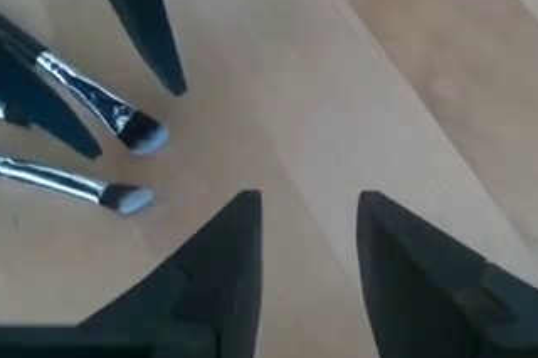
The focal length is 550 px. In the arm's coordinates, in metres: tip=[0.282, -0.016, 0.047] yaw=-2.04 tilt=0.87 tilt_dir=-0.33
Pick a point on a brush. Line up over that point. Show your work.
Brush: pixel (88, 101)
Going straight down, the gripper lands at: (327, 285)
Offset right in the picture ~ -0.075 m
Offset up in the picture ~ 0.060 m
Picture right, in the arm's axes = (cos(yaw), sin(yaw)) = (cos(-2.04), sin(-2.04)) = (-0.452, -0.892)
Picture up, in the arm's axes = (-sin(yaw), cos(yaw)) = (0.892, -0.452)
Move = offset right * picture right + offset up * picture up = -0.075 * (-0.452, -0.892) + 0.060 * (0.892, -0.452) = (0.087, 0.040) m
Goal = tip + move = (0.282, -0.016) + (0.087, 0.040) = (0.369, 0.024) m
Length of the move = sqrt(0.087**2 + 0.040**2) = 0.096 m
Lined up already (within 0.02 m)? 0.096 >= 0.02, so no
